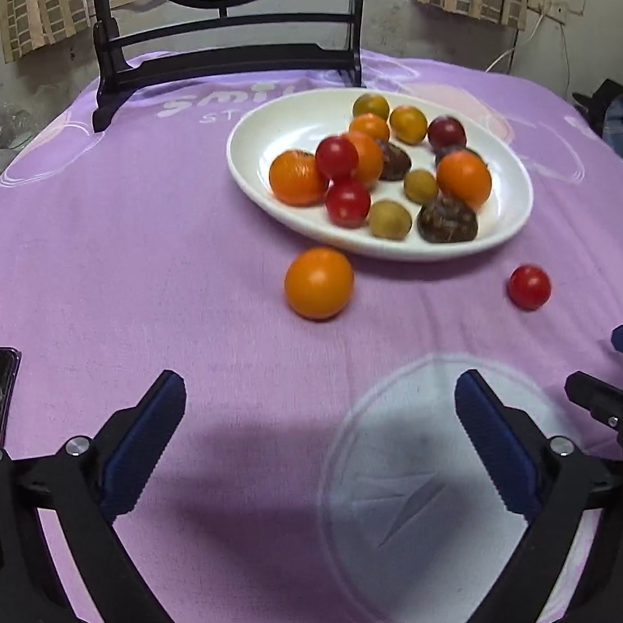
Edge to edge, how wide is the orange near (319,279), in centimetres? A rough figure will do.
4 centimetres
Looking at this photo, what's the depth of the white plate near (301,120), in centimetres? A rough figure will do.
32 centimetres
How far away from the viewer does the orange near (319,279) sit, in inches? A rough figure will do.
7 inches
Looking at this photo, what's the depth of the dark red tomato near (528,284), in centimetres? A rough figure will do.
20 centimetres
